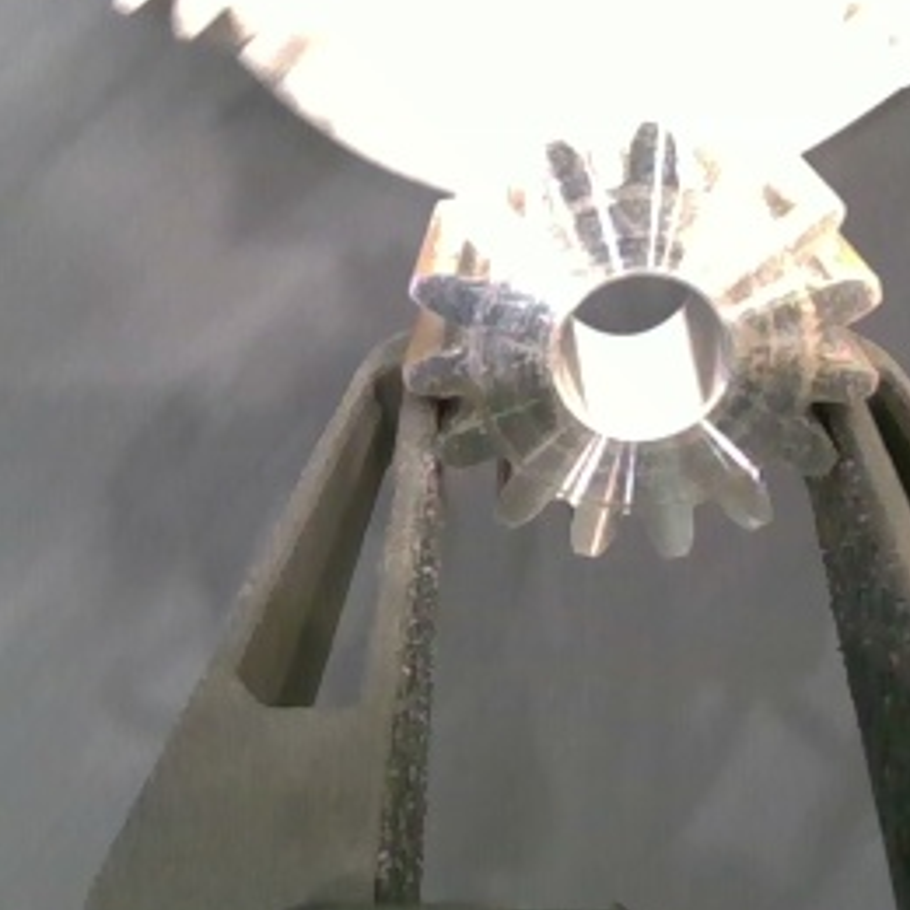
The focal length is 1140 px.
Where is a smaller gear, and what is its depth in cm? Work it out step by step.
Position in the image: (642, 411)
Edge pixels: (414, 339), (859, 339)
Size in pixels = 859 - 414 = 445 px
Physical size: about 4.1 cm
Distance = focal length * physical size / size in pixels = 1140 * 4.1 / 445 = 10.5 cm
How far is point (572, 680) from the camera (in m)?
0.206
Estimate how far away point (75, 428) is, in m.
0.193
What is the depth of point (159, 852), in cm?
6.8
